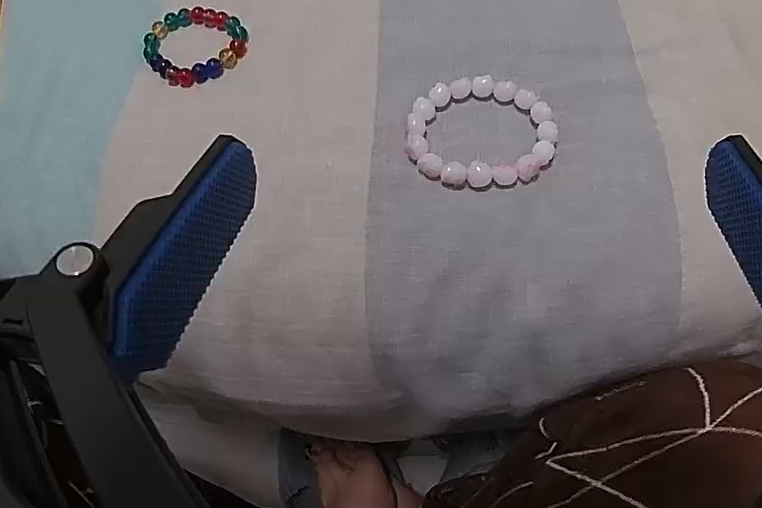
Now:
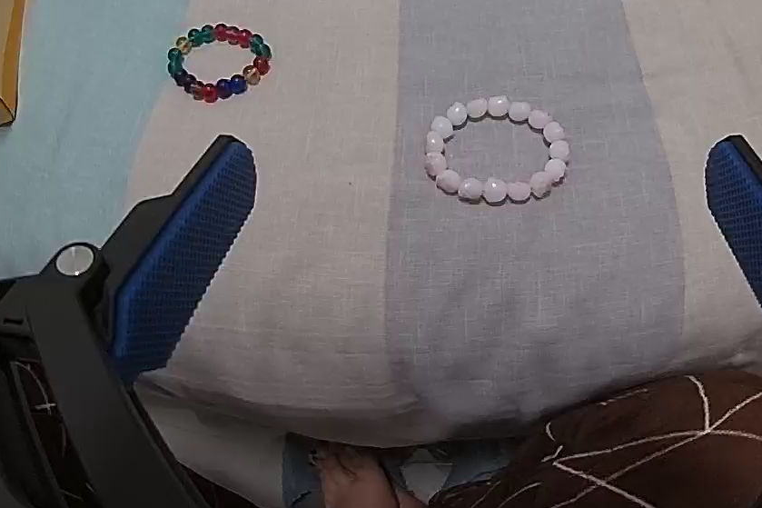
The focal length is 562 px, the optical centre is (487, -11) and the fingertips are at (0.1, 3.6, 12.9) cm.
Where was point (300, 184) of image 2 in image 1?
[276, 167]
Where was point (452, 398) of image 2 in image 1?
[440, 392]
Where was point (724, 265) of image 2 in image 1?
[723, 254]
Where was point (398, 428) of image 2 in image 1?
[386, 423]
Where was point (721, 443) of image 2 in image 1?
[722, 440]
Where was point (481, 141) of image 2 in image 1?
[465, 123]
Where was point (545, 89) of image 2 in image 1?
[533, 65]
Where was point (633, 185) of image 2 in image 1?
[627, 165]
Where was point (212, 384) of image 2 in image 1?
[192, 380]
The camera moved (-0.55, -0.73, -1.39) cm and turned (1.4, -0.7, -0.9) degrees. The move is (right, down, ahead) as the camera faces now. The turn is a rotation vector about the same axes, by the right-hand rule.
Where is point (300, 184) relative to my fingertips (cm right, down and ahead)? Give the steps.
In image 1: (276, 167)
Lens distortion: too large to triangulate
Depth by eye ≈ 26.5 cm
Right of the camera ≈ -9.7 cm
Down from the camera ≈ 10.0 cm
From the fingertips = (right, down, depth) - fingertips = (-9.7, 10.0, 26.5) - (0.1, 3.6, 12.9) = (-9.8, 6.4, 13.6) cm
Between the fingers? no
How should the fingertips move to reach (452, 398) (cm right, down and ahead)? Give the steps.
In image 1: (440, 392)
Lens distortion: too large to triangulate
Depth by eye ≈ 23.0 cm
Right of the camera ≈ -1.8 cm
Down from the camera ≈ 20.8 cm
From the fingertips = (right, down, depth) - fingertips = (-1.8, 20.8, 23.0) - (0.1, 3.6, 12.9) = (-1.9, 17.2, 10.1) cm
Between the fingers? no
